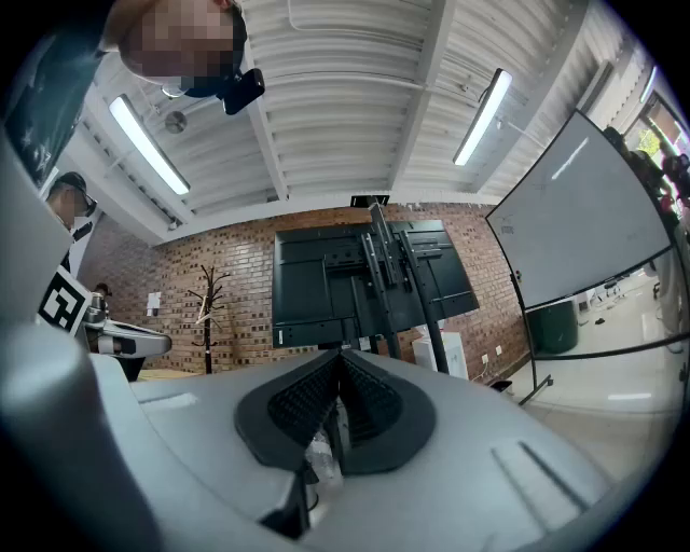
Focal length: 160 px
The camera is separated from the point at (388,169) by 1959 millimetres.
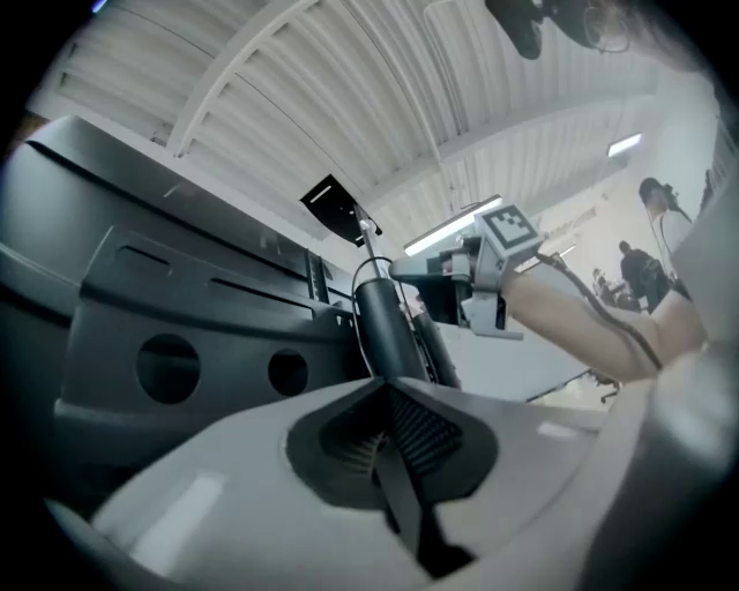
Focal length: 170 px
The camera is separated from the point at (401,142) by 1155 millimetres.
